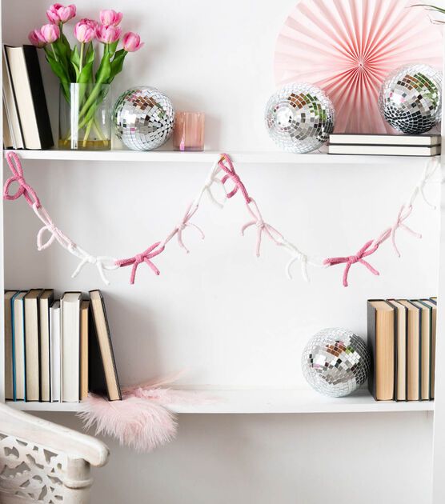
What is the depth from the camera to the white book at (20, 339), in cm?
266.7
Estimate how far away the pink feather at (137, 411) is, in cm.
265.4
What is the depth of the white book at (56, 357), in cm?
266.9
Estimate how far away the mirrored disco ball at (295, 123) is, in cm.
257.5
